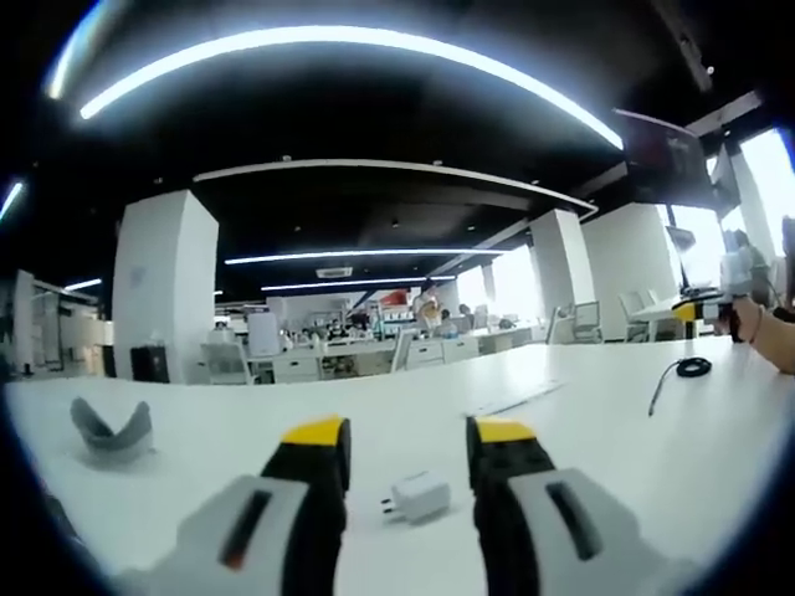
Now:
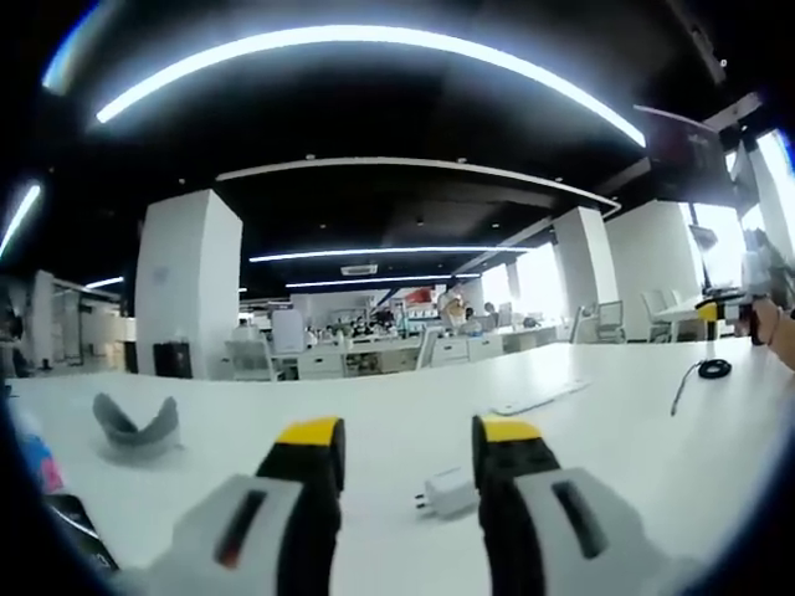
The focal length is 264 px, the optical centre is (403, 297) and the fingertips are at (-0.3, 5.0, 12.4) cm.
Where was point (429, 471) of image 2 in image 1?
[397, 475]
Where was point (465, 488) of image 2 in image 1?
[434, 492]
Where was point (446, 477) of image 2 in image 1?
[414, 481]
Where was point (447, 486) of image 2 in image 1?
[415, 490]
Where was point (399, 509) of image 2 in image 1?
[367, 514]
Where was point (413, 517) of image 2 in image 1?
[379, 522]
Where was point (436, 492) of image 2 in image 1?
[403, 497]
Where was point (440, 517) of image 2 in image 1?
[408, 522]
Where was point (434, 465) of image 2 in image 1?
[408, 468]
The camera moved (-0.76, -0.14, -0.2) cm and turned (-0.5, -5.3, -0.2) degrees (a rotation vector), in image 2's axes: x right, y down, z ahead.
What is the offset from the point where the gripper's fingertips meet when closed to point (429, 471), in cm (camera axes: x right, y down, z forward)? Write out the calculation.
In image 1: (397, 475)
Lens distortion: too large to triangulate
Depth ~ 27.1 cm
Right of the camera ~ 3.1 cm
Down from the camera ~ 21.3 cm
From the fingertips = (right, down, depth) - fingertips = (3.1, 21.3, 27.1) - (-0.3, 5.0, 12.4) = (3.4, 16.3, 14.7) cm
Is that point where the fingertips would close? no
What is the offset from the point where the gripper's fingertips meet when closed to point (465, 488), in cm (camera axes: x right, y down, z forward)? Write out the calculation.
In image 1: (434, 492)
Lens distortion: too large to triangulate
Depth ~ 18.8 cm
Right of the camera ~ 5.6 cm
Down from the camera ~ 17.4 cm
From the fingertips = (right, down, depth) - fingertips = (5.6, 17.4, 18.8) - (-0.3, 5.0, 12.4) = (5.9, 12.4, 6.4) cm
Is that point where the fingertips would close? no
